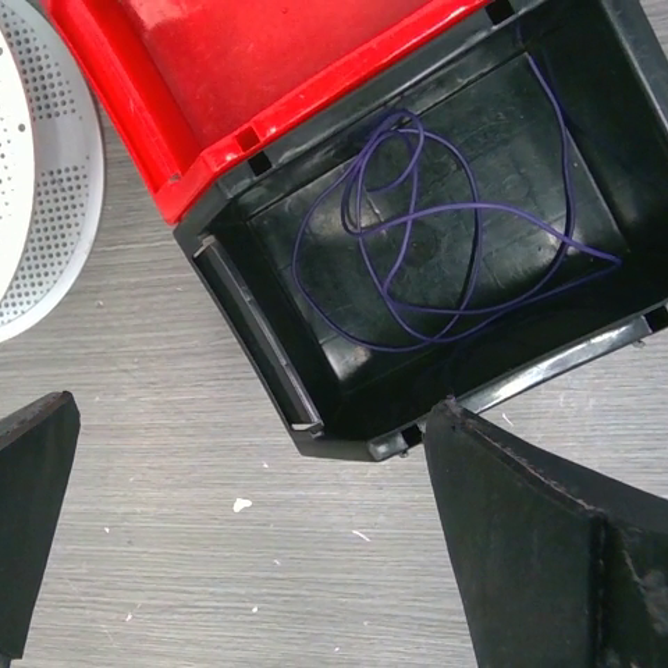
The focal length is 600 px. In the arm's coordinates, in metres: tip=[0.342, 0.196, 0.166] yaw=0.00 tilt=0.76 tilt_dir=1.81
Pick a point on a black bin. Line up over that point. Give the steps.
Black bin: pixel (663, 163)
Where the gripper would land: (320, 335)
Error right in the picture ≈ 0.120 m
Error up in the picture ≈ 0.069 m
Picture right, in the arm's axes = (cos(yaw), sin(yaw)) = (cos(0.00), sin(0.00)) = (1.000, 0.000)
Picture up, in the arm's axes = (-sin(yaw), cos(yaw)) = (0.000, 1.000)
Move = error right * picture right + error up * picture up = 0.120 * (1.000, 0.000) + 0.069 * (0.000, 1.000) = (0.120, 0.069) m
New position = tip + move = (0.342, 0.196) + (0.120, 0.069) = (0.462, 0.265) m
Distance to move = sqrt(0.120^2 + 0.069^2) = 0.138 m
Lined up already (within 0.02 m)? 0.138 >= 0.02, so no
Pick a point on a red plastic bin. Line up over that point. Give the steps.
Red plastic bin: pixel (216, 73)
Where the gripper would land: (320, 335)
Error right in the picture ≈ -0.049 m
Error up in the picture ≈ 0.125 m
Picture right, in the arm's axes = (cos(yaw), sin(yaw)) = (cos(0.00), sin(0.00)) = (1.000, 0.000)
Picture up, in the arm's axes = (-sin(yaw), cos(yaw)) = (0.000, 1.000)
Move = error right * picture right + error up * picture up = -0.049 * (1.000, 0.000) + 0.125 * (0.000, 1.000) = (-0.049, 0.125) m
New position = tip + move = (0.342, 0.196) + (-0.049, 0.125) = (0.293, 0.321) m
Distance to move = sqrt((-0.049)^2 + 0.125^2) = 0.134 m
Lined up already (within 0.02 m)? 0.134 >= 0.02, so no
